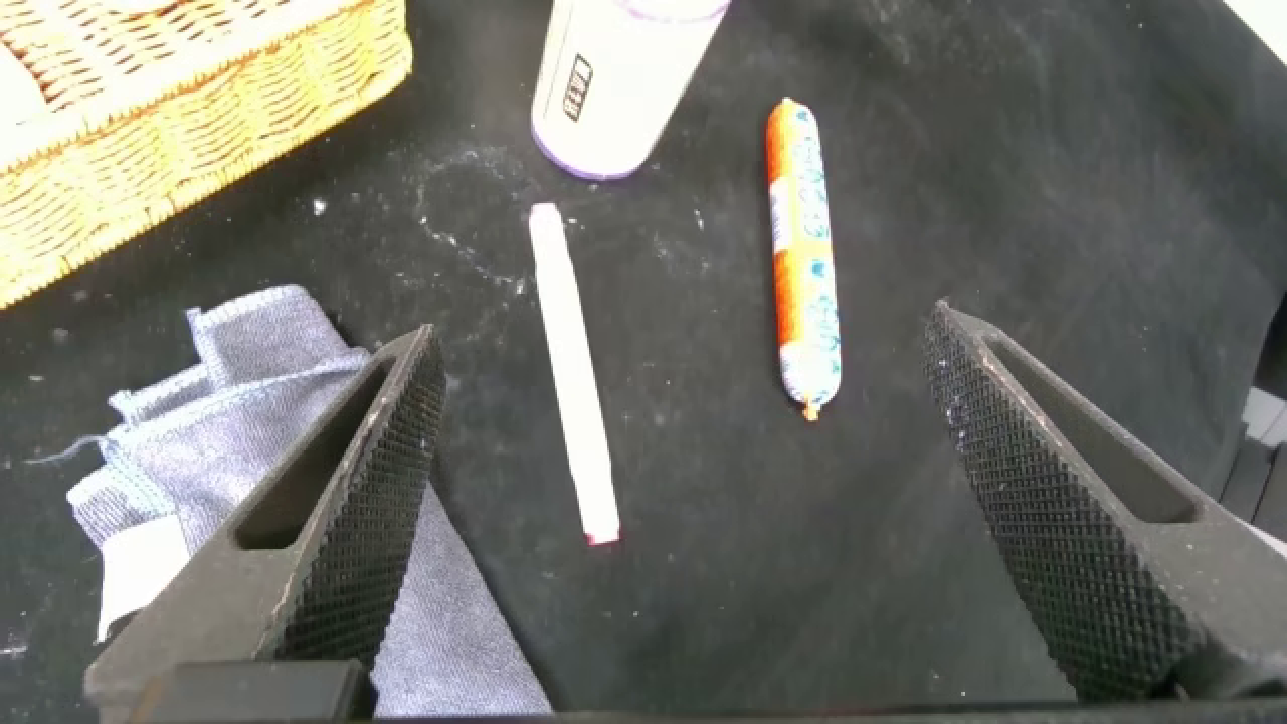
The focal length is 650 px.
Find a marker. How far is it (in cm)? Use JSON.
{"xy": [572, 377], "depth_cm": 27.9}
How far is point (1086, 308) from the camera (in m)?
0.398
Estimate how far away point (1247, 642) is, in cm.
6.2
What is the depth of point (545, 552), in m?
0.262
